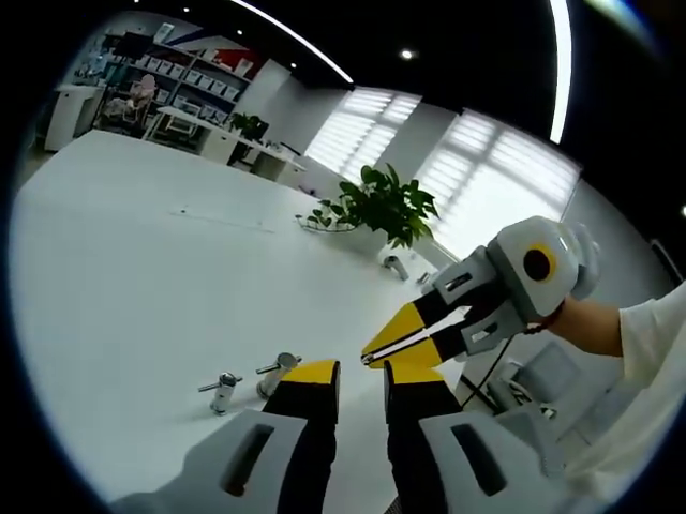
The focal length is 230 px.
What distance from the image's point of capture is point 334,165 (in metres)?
3.483

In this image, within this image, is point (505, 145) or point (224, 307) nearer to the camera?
point (224, 307)

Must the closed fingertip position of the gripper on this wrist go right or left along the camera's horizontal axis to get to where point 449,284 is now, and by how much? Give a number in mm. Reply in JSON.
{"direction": "right", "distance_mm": 66}

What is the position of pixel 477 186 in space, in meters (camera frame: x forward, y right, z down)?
(2.198, 1.342, -0.843)

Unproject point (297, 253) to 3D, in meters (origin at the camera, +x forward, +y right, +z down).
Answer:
(0.552, -0.151, -0.021)

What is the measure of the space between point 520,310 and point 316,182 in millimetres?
3803

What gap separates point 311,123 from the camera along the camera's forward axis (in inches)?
158.23

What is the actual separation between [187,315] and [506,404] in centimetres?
172.4

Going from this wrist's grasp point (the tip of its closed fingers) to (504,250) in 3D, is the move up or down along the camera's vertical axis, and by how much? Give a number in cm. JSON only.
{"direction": "up", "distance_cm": 6.7}

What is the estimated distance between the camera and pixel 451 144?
2.394 meters

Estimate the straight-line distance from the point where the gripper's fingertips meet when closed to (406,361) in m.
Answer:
0.036

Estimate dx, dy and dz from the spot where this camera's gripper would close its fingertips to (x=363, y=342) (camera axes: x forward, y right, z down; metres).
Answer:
(0.277, 0.007, 0.087)

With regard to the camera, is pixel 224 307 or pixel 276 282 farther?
pixel 276 282

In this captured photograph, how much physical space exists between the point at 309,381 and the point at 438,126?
3.188 meters

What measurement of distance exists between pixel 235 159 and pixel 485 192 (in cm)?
364.9

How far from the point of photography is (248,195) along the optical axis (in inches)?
27.36

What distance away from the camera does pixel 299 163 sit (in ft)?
12.957

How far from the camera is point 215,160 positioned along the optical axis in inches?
86.58

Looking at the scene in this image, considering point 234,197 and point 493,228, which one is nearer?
point 234,197

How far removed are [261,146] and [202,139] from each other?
920mm

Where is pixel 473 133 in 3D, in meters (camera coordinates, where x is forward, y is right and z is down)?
(2.235, 1.440, -1.607)

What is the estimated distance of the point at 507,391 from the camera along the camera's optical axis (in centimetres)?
118.1

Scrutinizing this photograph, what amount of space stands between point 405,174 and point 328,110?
2.536 metres

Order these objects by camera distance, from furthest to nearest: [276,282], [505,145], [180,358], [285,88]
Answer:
[285,88] > [505,145] > [276,282] > [180,358]

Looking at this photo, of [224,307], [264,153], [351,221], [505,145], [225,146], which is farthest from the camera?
[264,153]

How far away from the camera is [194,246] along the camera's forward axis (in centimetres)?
31.6

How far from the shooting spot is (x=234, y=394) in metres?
0.173
